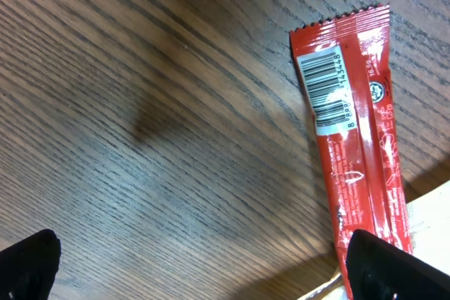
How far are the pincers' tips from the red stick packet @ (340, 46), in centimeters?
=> 9.2
